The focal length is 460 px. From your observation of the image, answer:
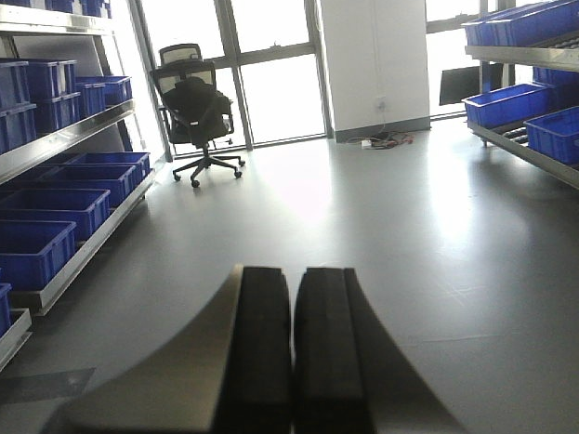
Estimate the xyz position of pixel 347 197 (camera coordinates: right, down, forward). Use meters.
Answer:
(0.371, -0.127, 2.966)

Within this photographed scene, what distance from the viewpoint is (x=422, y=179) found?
3056 mm

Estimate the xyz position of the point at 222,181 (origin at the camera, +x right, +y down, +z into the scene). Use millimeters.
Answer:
(-556, -294, 3789)

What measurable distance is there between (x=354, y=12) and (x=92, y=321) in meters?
3.39

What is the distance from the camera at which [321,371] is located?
8.2cm

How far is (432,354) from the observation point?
59.27 inches

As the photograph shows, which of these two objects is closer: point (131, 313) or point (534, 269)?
point (534, 269)

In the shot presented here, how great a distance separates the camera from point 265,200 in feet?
10.42

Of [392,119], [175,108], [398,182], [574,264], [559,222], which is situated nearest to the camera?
[574,264]

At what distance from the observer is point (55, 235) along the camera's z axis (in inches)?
84.07

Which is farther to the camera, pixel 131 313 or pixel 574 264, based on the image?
pixel 131 313

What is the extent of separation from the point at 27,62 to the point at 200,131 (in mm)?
1793

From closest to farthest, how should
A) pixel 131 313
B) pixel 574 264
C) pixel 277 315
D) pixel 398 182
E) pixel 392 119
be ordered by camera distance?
pixel 277 315 < pixel 574 264 < pixel 131 313 < pixel 398 182 < pixel 392 119

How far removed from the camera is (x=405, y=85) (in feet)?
14.03

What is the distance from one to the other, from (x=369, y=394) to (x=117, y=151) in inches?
150.14

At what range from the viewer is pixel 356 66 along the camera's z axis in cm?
422.3

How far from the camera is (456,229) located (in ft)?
7.56

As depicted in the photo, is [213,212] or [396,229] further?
[213,212]

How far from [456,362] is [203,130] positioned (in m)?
2.74

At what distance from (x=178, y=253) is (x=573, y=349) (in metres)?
1.86

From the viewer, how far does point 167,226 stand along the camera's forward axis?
299.4cm

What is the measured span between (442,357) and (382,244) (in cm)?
84.6

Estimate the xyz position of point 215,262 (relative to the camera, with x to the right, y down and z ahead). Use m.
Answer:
(-0.382, 0.234, 2.365)
